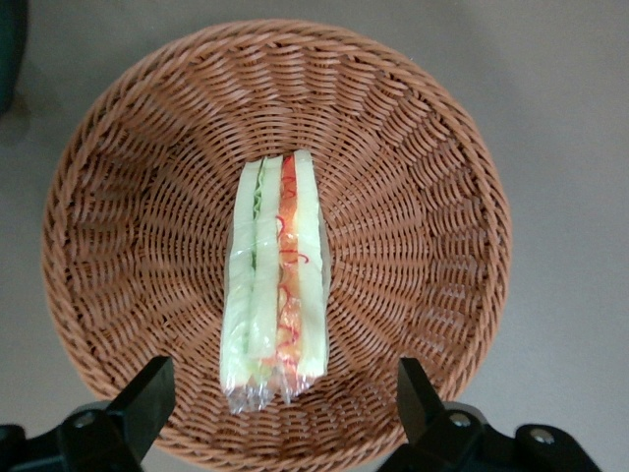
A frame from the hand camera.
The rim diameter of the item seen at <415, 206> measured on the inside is 27.3 cm.
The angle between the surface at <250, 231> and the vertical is 41 deg.
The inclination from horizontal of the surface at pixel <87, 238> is 59 deg.
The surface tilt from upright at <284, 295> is 46 deg.
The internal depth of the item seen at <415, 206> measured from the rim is 4.5 cm.
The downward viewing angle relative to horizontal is 83 deg.
